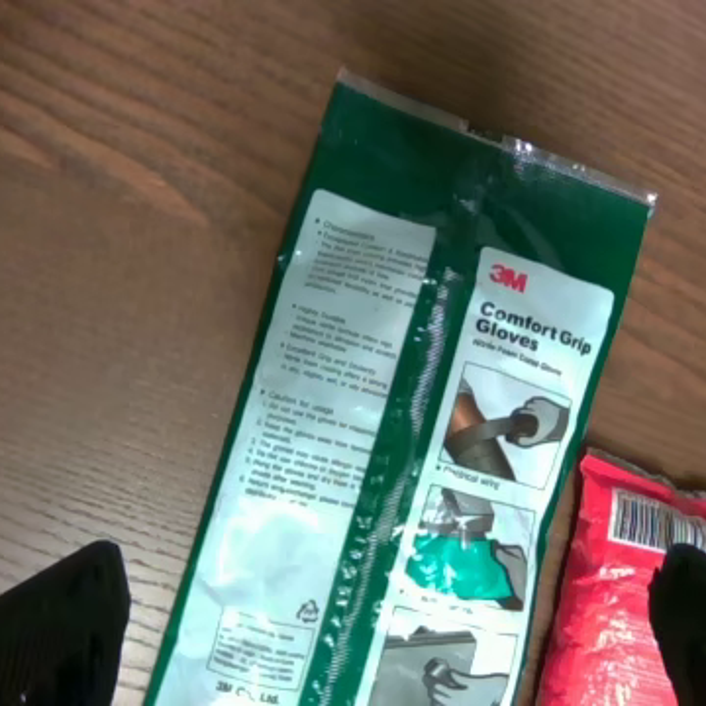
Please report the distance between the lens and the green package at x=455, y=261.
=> 247 millimeters
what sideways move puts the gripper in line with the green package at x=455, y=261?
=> Right 28 millimeters
